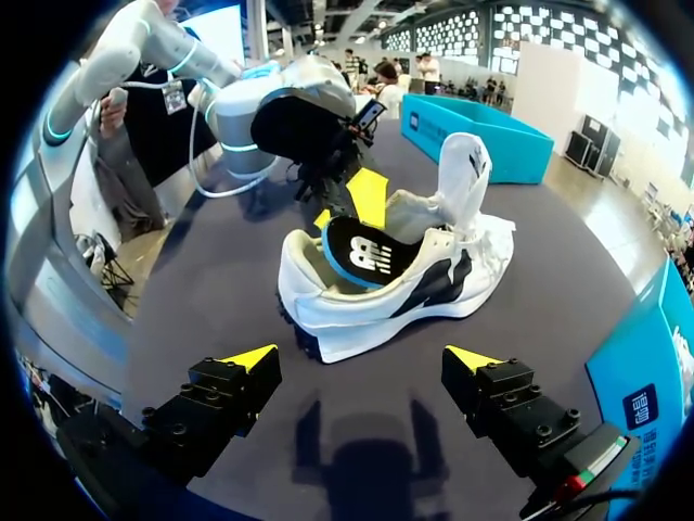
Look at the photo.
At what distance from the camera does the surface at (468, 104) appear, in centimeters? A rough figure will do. Depth: 58 cm.
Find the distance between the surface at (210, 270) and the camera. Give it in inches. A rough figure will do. I'd say 12 in.
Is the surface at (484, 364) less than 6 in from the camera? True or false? true
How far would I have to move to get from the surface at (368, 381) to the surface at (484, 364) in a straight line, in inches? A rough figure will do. Approximately 6 in.
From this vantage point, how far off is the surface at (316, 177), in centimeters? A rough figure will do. It's 22 cm away.
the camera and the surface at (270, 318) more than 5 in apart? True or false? true
